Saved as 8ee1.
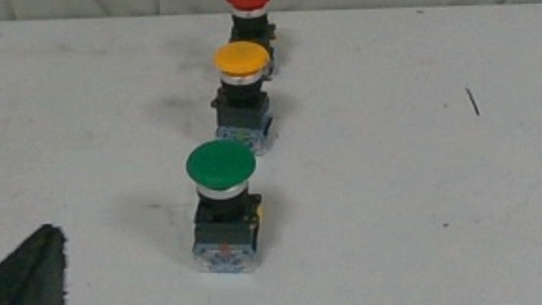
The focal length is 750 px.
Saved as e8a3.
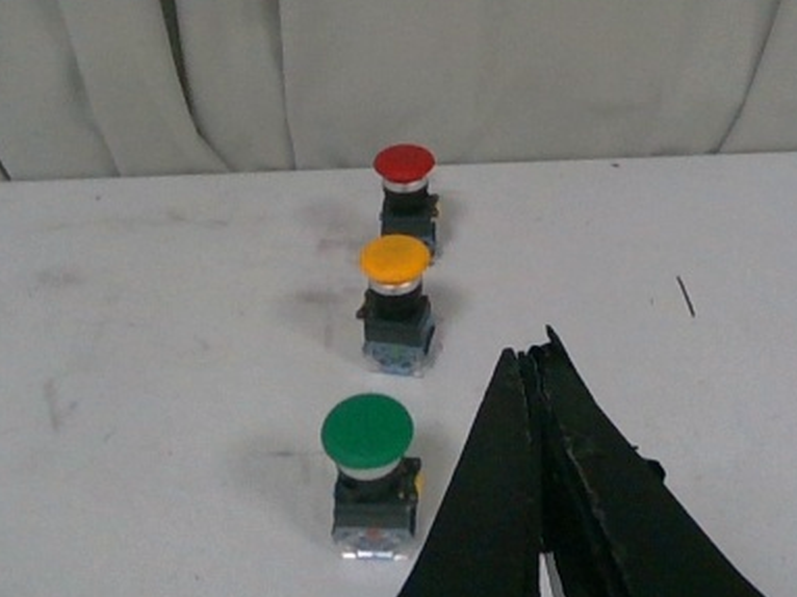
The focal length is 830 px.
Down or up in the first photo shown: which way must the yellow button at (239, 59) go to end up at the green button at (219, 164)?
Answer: down
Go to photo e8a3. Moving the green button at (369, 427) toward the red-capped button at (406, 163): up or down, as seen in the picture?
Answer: up
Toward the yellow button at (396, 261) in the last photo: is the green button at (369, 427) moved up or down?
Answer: up
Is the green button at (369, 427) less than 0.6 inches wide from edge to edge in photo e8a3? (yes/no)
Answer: no
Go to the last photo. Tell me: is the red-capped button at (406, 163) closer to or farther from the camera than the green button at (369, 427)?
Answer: farther
